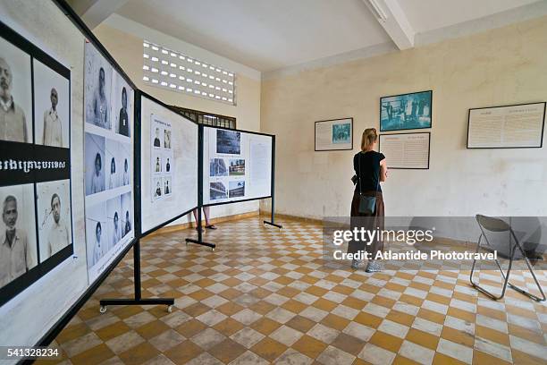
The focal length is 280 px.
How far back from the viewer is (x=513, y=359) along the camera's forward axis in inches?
71.4

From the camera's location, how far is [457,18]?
163 inches

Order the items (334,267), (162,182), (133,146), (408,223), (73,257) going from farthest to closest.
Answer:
(408,223), (334,267), (162,182), (133,146), (73,257)

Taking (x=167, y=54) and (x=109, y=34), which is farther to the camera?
(x=167, y=54)

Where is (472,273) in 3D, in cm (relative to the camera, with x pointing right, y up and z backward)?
(217, -99, -303)

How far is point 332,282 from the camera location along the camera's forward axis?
301cm

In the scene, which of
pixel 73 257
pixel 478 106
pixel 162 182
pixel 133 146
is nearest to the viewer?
pixel 73 257

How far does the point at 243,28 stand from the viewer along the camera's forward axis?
4625 millimetres

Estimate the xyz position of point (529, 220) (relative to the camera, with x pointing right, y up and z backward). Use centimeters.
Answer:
(353, -52, -382)

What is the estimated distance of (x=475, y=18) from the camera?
413 centimetres

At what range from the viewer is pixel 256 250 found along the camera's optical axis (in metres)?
4.09

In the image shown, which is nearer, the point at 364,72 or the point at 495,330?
the point at 495,330

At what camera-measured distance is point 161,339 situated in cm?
198

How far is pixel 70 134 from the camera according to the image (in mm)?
1031

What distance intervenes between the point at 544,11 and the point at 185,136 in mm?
4962

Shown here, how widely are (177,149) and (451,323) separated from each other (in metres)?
2.97

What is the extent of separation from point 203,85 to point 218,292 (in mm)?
4296

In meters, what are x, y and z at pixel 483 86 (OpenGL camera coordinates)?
(3.12, 1.43, -4.12)

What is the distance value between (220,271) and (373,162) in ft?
7.15

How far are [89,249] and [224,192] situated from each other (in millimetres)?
3222

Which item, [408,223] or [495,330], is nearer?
[495,330]

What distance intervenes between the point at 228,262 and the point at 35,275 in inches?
112

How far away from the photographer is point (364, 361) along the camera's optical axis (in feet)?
5.80
